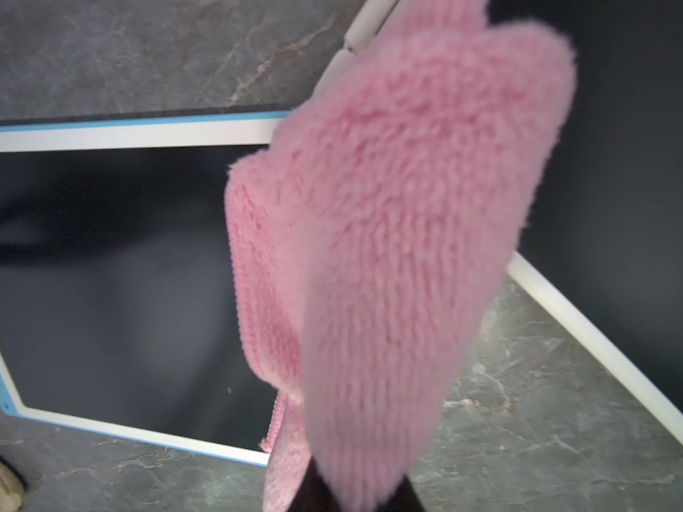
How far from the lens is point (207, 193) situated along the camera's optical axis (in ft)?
0.437

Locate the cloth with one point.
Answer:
(383,244)

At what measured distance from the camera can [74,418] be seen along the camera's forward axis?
21.1cm

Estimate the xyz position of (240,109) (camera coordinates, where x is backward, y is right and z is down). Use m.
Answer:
(-0.121, -0.042, -0.058)

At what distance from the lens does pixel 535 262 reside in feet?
0.374

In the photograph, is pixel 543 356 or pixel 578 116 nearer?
pixel 578 116

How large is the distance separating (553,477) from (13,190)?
0.313 metres

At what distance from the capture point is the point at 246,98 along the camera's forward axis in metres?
0.119

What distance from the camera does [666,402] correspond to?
0.120m

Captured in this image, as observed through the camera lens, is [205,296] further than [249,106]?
Yes

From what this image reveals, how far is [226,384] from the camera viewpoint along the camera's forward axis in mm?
169

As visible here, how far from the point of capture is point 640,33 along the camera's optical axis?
8.6cm

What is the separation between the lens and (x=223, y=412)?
0.177m

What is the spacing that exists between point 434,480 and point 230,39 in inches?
8.87

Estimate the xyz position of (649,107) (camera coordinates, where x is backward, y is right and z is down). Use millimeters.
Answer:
(-91, 101, -46)

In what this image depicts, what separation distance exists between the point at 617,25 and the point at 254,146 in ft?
0.428

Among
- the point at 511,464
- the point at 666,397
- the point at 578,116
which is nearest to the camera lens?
the point at 578,116

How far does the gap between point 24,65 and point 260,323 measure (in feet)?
0.528
